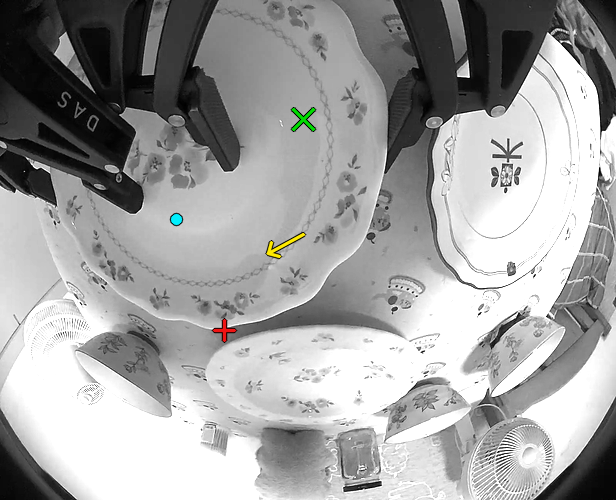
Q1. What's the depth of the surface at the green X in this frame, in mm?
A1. 110

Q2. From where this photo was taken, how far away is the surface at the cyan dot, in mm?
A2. 138

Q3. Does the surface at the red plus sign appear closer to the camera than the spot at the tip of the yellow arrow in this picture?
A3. no

